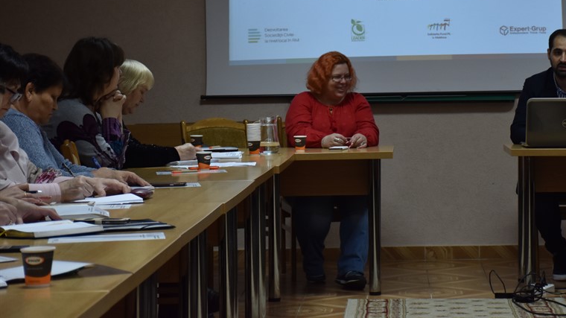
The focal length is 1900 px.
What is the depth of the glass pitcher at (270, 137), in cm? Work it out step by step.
Edges: (268, 116), (270, 154)
Physical span: about 19.6 cm
Apparent span = sqrt((270 - 268)^2 + (154 - 116)^2) = 38 px
Depth = focal length * physical span / apparent span = 1900 * 19.6 / 38 = 980.0 cm
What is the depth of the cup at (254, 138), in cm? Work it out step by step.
Edges: (253, 121), (253, 154)
Physical span: about 16.7 cm
Apparent span = 154 - 121 = 33 px
Depth = focal length * physical span / apparent span = 1900 * 16.7 / 33 = 961.5 cm
